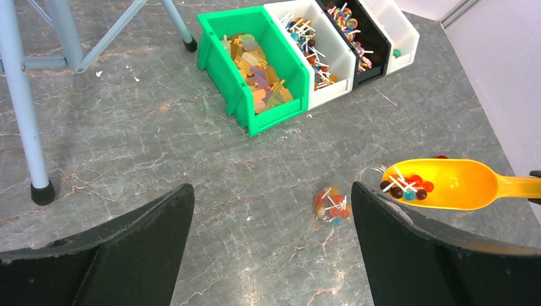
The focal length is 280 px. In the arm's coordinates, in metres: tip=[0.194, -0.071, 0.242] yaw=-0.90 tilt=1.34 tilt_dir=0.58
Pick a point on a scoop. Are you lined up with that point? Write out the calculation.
Scoop: pixel (453, 183)
Spot straight below the gripper: (203, 242)
Error right in the picture ~ 0.272 m
Error up in the picture ~ 0.063 m
Picture right, in the arm's axes = (cos(yaw), sin(yaw)) = (cos(-0.90), sin(-0.90)) = (0.622, -0.783)
Picture up, in the arm's axes = (-sin(yaw), cos(yaw)) = (0.783, 0.622)
Move = error right * picture right + error up * picture up = 0.272 * (0.622, -0.783) + 0.063 * (0.783, 0.622) = (0.219, -0.174) m
New position = tip + move = (0.194, -0.071) + (0.219, -0.174) = (0.413, -0.245) m
Distance to move = sqrt(0.219**2 + (-0.174)**2) = 0.280 m
Lined up (within 0.02 m)? 0.280 >= 0.02, so no
